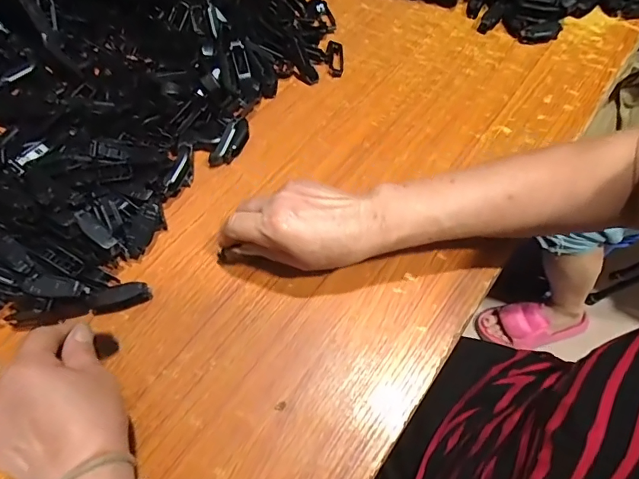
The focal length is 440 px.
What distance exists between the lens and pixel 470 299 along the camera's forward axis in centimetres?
38.7

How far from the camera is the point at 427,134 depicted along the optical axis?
18.89 inches

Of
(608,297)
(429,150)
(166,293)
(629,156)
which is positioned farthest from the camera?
(608,297)

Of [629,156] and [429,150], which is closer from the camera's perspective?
[629,156]

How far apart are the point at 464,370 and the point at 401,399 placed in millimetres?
160

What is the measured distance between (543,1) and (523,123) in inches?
6.85

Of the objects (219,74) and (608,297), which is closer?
(219,74)

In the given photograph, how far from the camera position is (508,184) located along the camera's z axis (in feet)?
1.12

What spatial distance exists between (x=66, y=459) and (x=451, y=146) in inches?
16.72

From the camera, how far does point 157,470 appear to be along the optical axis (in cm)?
32.9

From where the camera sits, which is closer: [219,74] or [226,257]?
[226,257]

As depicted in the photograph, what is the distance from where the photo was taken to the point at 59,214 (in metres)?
0.37

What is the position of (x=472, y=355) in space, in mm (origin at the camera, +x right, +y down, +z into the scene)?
(172, 131, 495)

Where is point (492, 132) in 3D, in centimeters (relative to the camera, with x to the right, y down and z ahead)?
(18.9, -11.7, 47.8)

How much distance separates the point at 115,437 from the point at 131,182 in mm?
229

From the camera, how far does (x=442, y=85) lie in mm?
519

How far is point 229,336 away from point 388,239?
15.9cm

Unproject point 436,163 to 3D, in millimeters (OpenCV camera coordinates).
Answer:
(123, -80, 462)

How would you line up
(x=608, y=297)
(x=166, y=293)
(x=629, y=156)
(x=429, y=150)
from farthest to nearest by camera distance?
1. (x=608, y=297)
2. (x=429, y=150)
3. (x=166, y=293)
4. (x=629, y=156)

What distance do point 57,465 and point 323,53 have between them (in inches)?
19.00

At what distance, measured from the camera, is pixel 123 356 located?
1.214 ft

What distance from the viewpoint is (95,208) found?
15.34 inches

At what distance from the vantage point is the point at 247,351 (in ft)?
1.22
